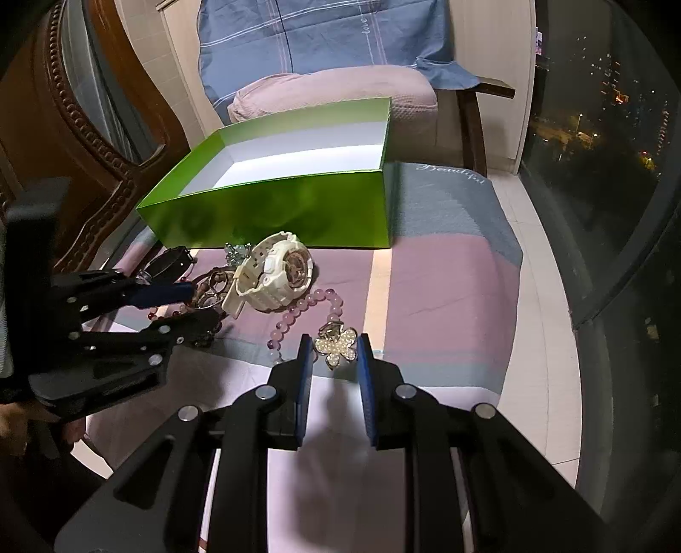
Prompt: Measure how far the pearl flower brooch at (339, 347) and the pink cushion at (332, 94) are from each other. Round it.
Response: 0.37 meters

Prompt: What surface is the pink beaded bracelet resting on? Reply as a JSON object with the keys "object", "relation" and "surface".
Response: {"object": "pink beaded bracelet", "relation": "on", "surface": "striped cloth"}

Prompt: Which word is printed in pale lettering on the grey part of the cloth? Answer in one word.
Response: Beautiful

Prompt: How big is the depth gap between the open green box at (281, 209) and point (411, 330)? Round it.
Response: 0.03 meters

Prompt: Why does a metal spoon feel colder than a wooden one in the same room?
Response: Metal conducts heat away from your hand faster than wood does.

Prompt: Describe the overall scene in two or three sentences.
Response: Black gripper jaws reach towards a small collection of jewellery and watches laid out on a cloth-covered surface, with an open container behind them. A chair draped in blue fabric stands at the back and carved dark wood is on the left. City lights show through the glass on the right, so it is night outside.

